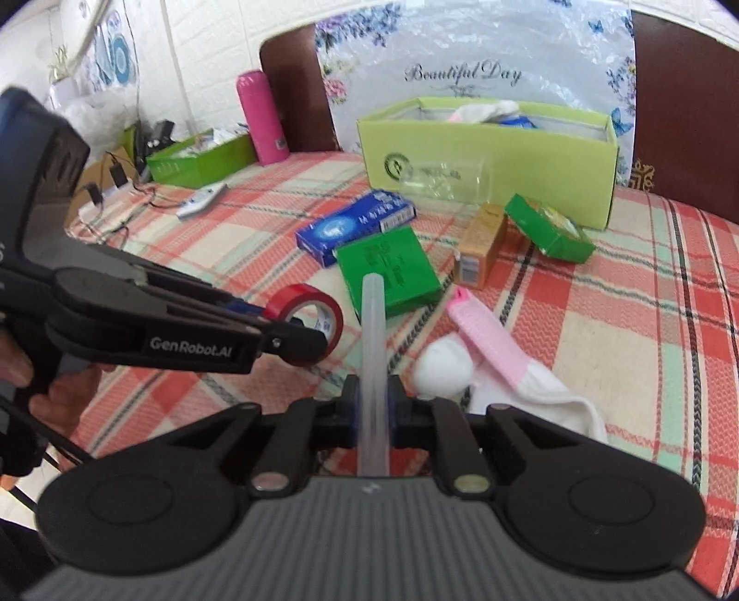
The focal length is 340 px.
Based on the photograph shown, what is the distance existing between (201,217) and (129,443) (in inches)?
14.31

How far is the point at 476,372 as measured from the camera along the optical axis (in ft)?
0.574

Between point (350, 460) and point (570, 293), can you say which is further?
point (570, 293)

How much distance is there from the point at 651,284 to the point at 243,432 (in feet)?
0.998

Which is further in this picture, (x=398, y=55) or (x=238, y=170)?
(x=238, y=170)

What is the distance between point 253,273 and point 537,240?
0.831 ft

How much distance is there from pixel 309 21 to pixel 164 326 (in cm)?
61.7

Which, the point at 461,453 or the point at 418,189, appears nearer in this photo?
the point at 461,453

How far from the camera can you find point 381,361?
0.137 metres

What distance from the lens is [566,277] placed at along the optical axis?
0.790 feet

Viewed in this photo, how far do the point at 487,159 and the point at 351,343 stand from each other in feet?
0.712

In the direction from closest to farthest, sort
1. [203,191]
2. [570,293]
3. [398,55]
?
[570,293] → [398,55] → [203,191]

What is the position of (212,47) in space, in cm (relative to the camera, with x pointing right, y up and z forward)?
(-37.7, 60.1, 59.3)

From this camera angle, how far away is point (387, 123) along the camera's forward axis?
332mm

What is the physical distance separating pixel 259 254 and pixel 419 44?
1.199 feet

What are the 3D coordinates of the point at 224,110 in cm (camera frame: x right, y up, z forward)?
(-36.7, 47.2, 71.3)

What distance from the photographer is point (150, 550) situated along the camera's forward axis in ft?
0.105

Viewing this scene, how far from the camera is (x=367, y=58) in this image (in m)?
0.436

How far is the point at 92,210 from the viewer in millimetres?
685

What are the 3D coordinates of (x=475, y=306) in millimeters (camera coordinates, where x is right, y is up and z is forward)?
(57, -4, 182)

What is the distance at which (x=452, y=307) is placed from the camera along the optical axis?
18.1 cm

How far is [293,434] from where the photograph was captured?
74mm

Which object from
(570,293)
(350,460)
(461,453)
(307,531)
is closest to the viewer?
(307,531)
